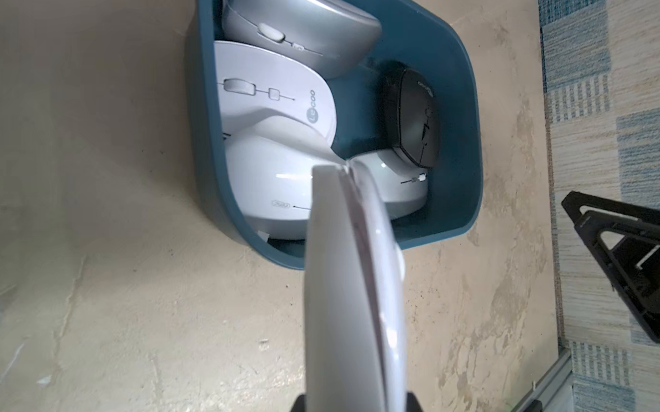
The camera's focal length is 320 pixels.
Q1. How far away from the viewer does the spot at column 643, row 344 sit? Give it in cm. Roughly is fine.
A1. 54 cm

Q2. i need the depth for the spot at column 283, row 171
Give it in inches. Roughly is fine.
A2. 7 in

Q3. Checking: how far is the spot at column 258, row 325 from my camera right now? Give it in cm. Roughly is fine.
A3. 21 cm

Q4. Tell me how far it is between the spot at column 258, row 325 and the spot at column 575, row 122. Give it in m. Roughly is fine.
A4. 0.75 m

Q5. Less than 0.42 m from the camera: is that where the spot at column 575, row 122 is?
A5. Nope

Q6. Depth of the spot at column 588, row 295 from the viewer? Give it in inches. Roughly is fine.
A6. 24 in

